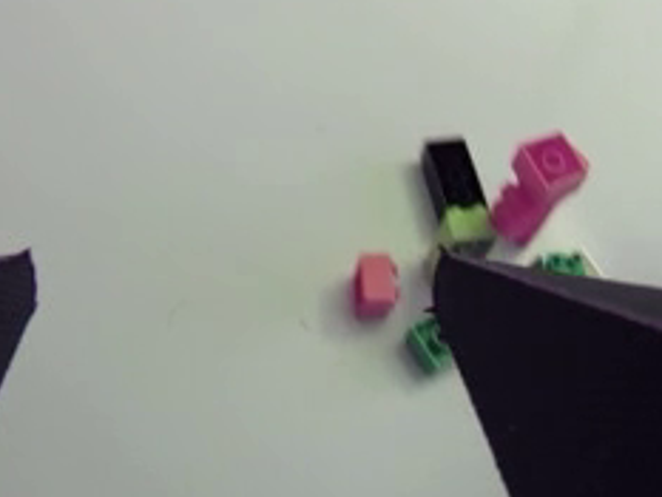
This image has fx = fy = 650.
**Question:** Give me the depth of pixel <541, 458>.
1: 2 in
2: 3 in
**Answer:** 2

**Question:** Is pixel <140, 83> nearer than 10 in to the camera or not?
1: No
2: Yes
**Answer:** 1

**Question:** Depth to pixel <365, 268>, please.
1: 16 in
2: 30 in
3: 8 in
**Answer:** 1

